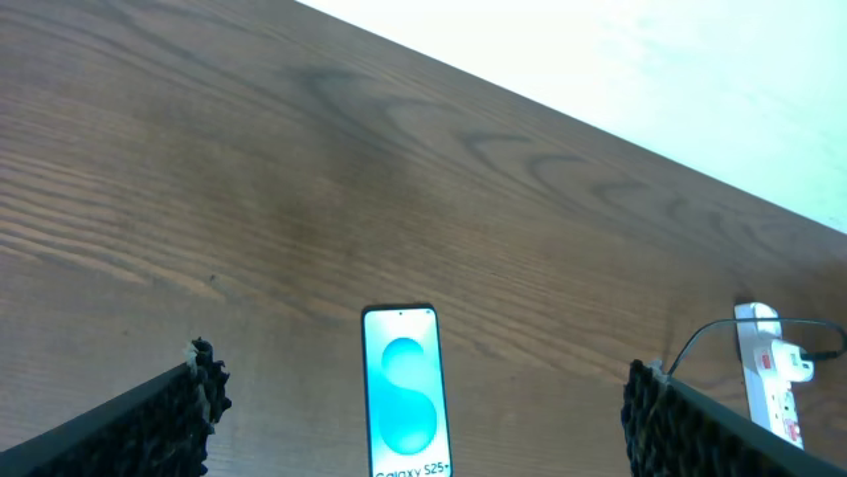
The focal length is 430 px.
Q1. What's the approach distance from the fingertips to the phone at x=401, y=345?
a) 24.9 centimeters b) 51.5 centimeters c) 220.2 centimeters d) 106.5 centimeters
A1. a) 24.9 centimeters

Q2. How far should you strafe to line up with the phone?
a) left: 2.4 centimeters b) right: 2.4 centimeters
A2. a) left: 2.4 centimeters

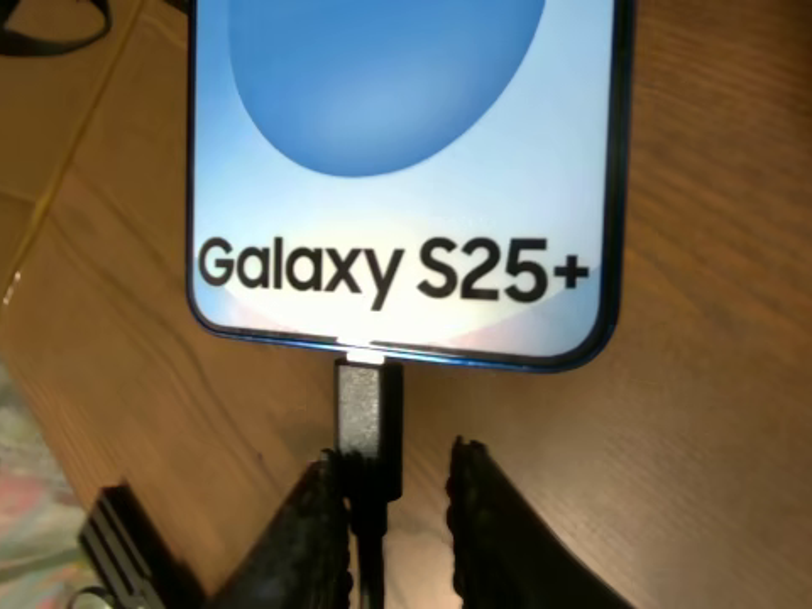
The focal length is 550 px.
Q3. What's the approach distance from the fingertips to the phone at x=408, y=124 in cm?
A3. 1.4 centimeters

Q4. How far should you strafe to line up with the phone in cm?
A4. Right: 0.4 centimeters

